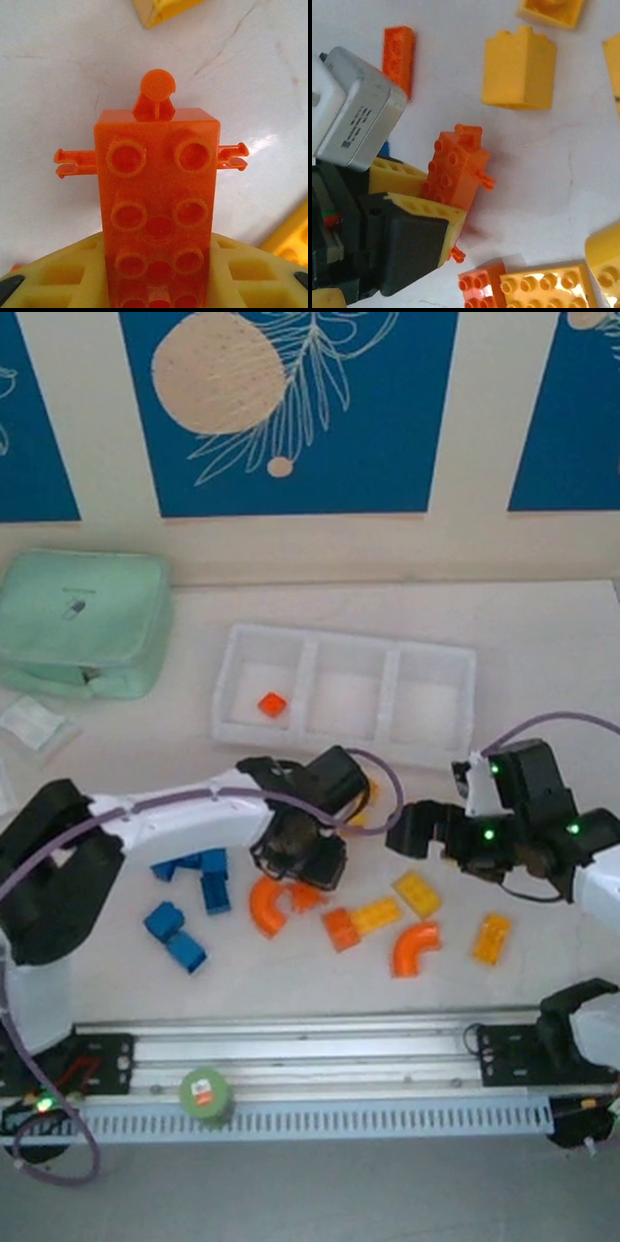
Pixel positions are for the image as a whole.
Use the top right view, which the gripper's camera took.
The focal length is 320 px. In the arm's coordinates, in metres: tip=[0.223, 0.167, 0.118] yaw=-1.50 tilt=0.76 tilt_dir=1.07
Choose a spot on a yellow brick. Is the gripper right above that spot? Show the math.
Yellow brick: pixel (551, 293)
Going straight down, the gripper lands at: (610, 246)
Gap right in the picture: about -0.039 m
Gap up in the picture: about -0.038 m
Picture right, in the arm's axes = (cos(yaw), sin(yaw)) = (cos(-1.50), sin(-1.50)) = (0.071, -0.997)
Picture up, in the arm's axes = (-sin(yaw), cos(yaw)) = (0.997, 0.071)
Move = gap right * picture right + gap up * picture up = -0.039 * (0.071, -0.997) + (-0.038) * (0.997, 0.071) = (-0.041, 0.036) m
Target = tip + move = (0.223, 0.167) + (-0.041, 0.036) = (0.182, 0.203) m
Length of the move = sqrt((-0.041)^2 + 0.036^2) = 0.055 m
Lined up (within 0.02 m)? 0.055 >= 0.02, so no
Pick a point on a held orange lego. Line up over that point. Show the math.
Held orange lego: pixel (452, 164)
Going straight down, the gripper lands at: (610, 246)
Gap right in the picture: about -0.093 m
Gap up in the picture: about 0.042 m
Picture right, in the arm's axes = (cos(yaw), sin(yaw)) = (cos(-1.50), sin(-1.50)) = (0.071, -0.997)
Picture up, in the arm's axes = (-sin(yaw), cos(yaw)) = (0.997, 0.071)
Move = gap right * picture right + gap up * picture up = -0.093 * (0.071, -0.997) + 0.042 * (0.997, 0.071) = (0.035, 0.096) m
Target = tip + move = (0.223, 0.167) + (0.035, 0.096) = (0.258, 0.263) m
Length of the move = sqrt(0.035^2 + 0.096^2) = 0.102 m
Lined up before the move (within 0.02 m)? 0.102 >= 0.02, so no
